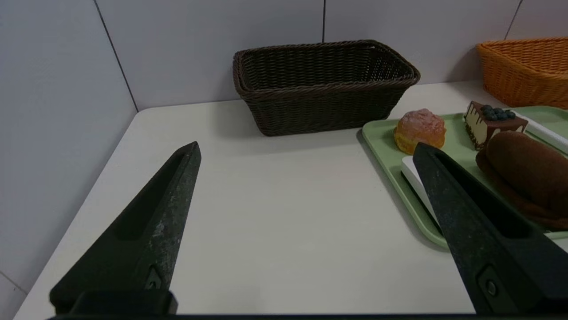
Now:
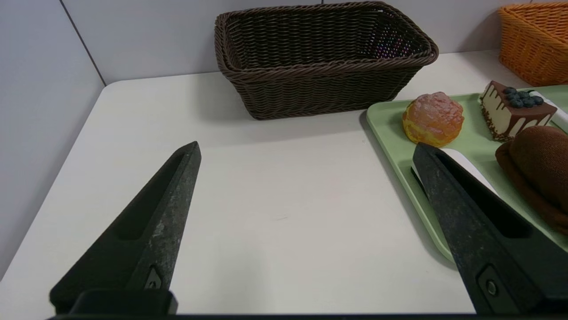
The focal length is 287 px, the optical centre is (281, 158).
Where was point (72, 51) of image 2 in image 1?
[115, 81]
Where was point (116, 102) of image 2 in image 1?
[146, 123]
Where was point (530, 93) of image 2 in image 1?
[506, 110]
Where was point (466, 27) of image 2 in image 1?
[450, 60]
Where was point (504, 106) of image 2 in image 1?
[481, 119]
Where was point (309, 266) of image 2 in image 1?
[310, 247]
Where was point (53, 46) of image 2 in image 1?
[102, 77]
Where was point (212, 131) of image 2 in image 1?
[228, 145]
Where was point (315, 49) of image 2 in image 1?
[317, 79]
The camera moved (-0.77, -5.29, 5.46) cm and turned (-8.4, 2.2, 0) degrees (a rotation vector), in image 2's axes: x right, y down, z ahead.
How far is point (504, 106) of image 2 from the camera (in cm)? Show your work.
In image 1: (481, 119)
Lens distortion: small
With the camera's turn undone = (481, 119) rotated by (8.4, -2.2, 0) degrees = (471, 77)
Shift in x = 471 - 504 = -33 px
Pixels from centre = 471 - 281 = 190 px
Depth = (focal length × move right - pixels from centre × move ahead) / shift = (287 × (-0.77) - 190 × 5.46) / (-33) = (-220.99 - 1037.4) / (-33) = -1258.39 / (-33) = 38.1 cm
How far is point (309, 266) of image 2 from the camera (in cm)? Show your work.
In image 1: (310, 247)
Lens distortion: small
With the camera's turn undone = (310, 247) rotated by (8.4, -2.2, 0) degrees = (298, 202)
Shift in y = 202 - 266 = -64 px
Pixels from centre = 202 - 158 = 44 px
Depth = (focal length × move down - pixels from centre × move ahead) / shift = (287 × (-5.29) - 44 × 5.46) / (-64) = (-1518.23 - 240.24) / (-64) = -1758.47 / (-64) = 27.5 cm
